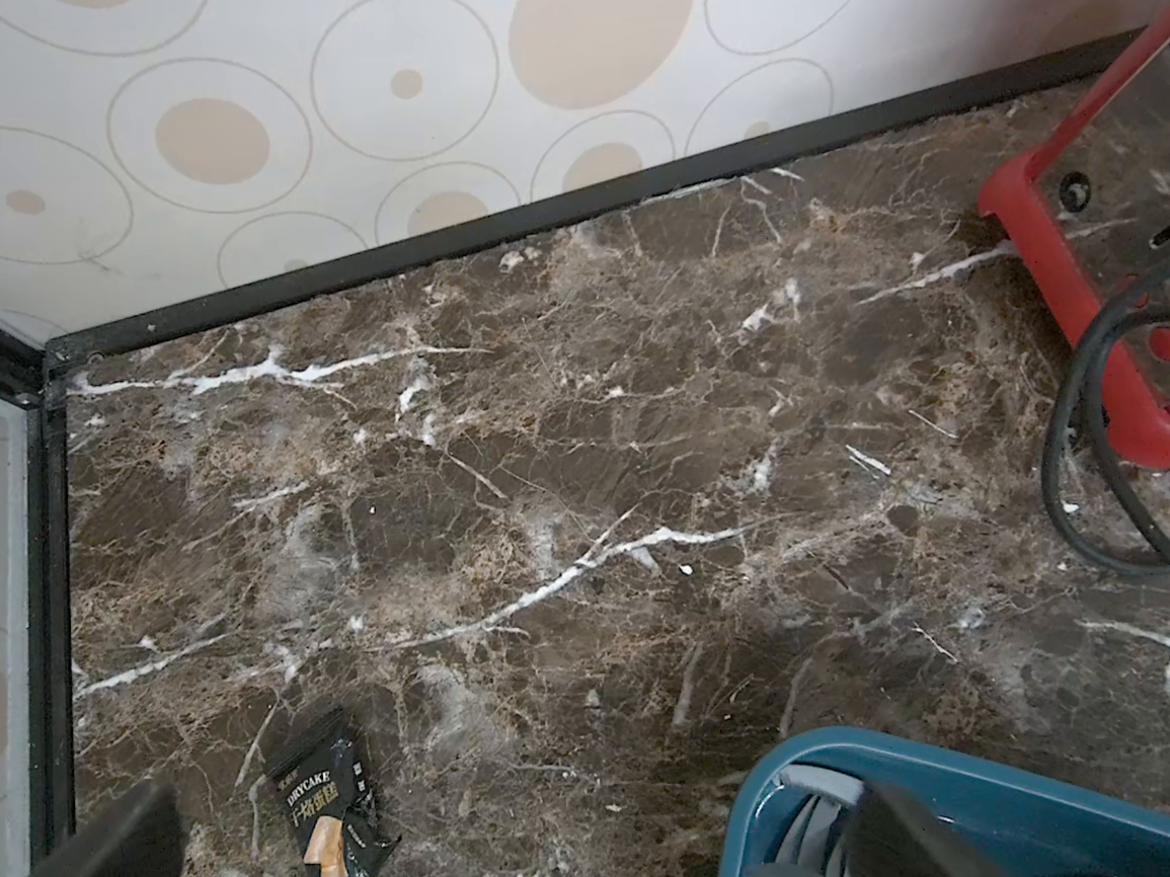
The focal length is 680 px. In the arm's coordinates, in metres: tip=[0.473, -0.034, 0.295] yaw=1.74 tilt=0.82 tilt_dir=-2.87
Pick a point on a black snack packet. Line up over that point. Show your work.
Black snack packet: at (318, 771)
Going straight down, the gripper lands at: (576, 729)
Gap right in the picture ≈ -0.131 m
Gap up in the picture ≈ -0.018 m
Picture right, in the arm's axes = (cos(yaw), sin(yaw)) = (cos(1.74), sin(1.74)) = (-0.168, 0.986)
Picture up, in the arm's axes = (-sin(yaw), cos(yaw)) = (-0.986, -0.168)
Move = gap right * picture right + gap up * picture up = -0.131 * (-0.168, 0.986) + (-0.018) * (-0.986, -0.168) = (0.040, -0.126) m
Target = tip + move = (0.473, -0.034) + (0.040, -0.126) = (0.513, -0.160) m
Length of the move = sqrt(0.040^2 + (-0.126)^2) = 0.132 m
Lined up before moving (within 0.02 m)? 0.132 >= 0.02, so no
